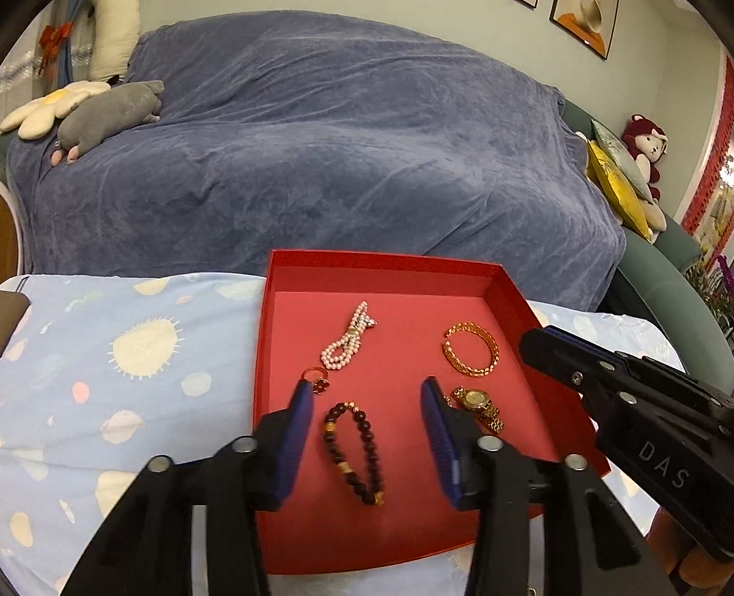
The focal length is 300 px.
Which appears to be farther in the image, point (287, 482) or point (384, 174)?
point (384, 174)

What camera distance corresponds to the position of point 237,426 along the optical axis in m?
0.179

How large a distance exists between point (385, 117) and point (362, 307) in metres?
0.868

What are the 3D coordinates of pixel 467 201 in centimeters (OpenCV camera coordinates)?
(25.5, -24.8, 70.4)

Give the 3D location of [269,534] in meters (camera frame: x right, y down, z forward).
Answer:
(-0.060, 0.141, 0.131)

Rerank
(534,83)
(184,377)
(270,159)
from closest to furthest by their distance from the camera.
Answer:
(184,377) < (270,159) < (534,83)

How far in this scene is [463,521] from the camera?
0.155m

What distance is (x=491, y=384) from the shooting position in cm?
24.7

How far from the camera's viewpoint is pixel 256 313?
257 millimetres

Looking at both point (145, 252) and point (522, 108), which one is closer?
point (145, 252)

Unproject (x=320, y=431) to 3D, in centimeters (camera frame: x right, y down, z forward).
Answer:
(-3.3, 9.3, 19.2)

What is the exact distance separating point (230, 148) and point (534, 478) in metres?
0.783

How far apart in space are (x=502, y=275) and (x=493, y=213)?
50.4 cm

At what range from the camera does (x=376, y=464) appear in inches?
7.09

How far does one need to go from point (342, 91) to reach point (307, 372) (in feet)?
3.184

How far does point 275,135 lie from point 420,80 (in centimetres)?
60.2

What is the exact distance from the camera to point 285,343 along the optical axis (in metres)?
0.242

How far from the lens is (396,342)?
0.266 m

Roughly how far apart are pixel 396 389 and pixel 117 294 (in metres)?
0.292

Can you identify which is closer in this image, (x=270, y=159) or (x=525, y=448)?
(x=525, y=448)

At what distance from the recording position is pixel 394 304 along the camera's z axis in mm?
299

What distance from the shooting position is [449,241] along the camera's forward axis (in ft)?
2.421

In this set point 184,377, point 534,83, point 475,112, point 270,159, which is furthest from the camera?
point 534,83
